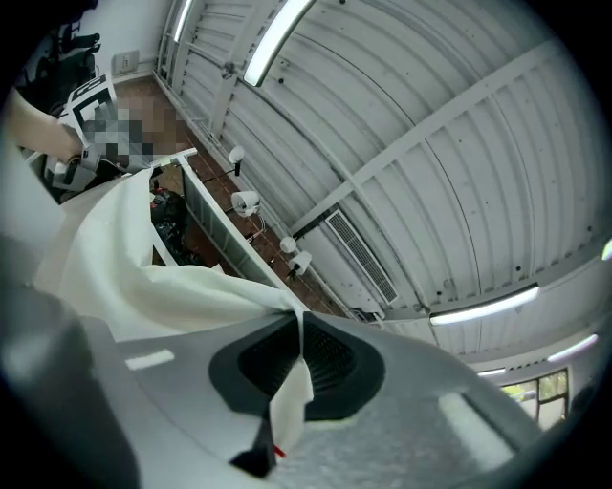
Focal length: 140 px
> Compare the point at (360, 129) with the point at (208, 163): which one is closer to the camera?
a) the point at (360, 129)
b) the point at (208, 163)
a
> Compare the point at (334, 207) with the point at (325, 118): which one is closer to the camera?
a) the point at (325, 118)
b) the point at (334, 207)
a
> Compare the point at (359, 254) with the point at (244, 136): which one is closer to the camera?
a) the point at (244, 136)
b) the point at (359, 254)
b
